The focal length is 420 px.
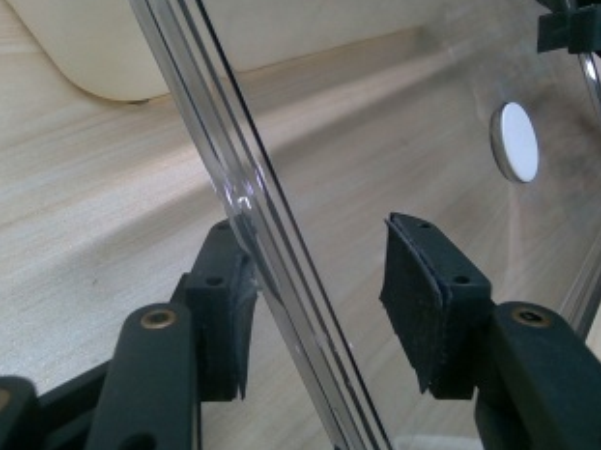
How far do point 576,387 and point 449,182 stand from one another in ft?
0.632

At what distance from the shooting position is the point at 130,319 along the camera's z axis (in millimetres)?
68

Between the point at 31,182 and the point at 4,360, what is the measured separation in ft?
0.193

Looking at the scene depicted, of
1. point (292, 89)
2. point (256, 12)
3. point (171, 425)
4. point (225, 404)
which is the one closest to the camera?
point (171, 425)

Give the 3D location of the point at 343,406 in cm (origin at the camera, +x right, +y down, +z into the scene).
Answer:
(0.8, 3.6, 8.4)

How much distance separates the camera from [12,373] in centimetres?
10.8

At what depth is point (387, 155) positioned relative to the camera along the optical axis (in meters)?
0.224

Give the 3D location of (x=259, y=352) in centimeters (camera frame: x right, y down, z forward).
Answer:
(-1.4, 4.3, 14.1)

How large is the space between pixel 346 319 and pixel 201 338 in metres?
0.097

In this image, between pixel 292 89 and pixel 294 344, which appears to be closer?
pixel 294 344

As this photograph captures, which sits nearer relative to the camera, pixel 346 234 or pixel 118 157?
pixel 118 157

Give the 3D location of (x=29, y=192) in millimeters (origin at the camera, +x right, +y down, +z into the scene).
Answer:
(-90, -11, 134)

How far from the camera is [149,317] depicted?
69 millimetres

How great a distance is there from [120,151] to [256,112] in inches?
2.67

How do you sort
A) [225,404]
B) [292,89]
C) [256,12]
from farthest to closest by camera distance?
[292,89] > [256,12] > [225,404]

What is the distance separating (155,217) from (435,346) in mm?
108

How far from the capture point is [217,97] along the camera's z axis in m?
0.077

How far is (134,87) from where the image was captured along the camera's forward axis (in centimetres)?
16.0

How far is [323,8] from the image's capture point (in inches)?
8.18

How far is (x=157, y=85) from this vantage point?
166mm

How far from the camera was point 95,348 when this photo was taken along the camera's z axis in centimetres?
12.0

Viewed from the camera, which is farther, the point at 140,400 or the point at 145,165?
the point at 145,165

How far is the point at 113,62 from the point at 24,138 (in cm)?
4.1
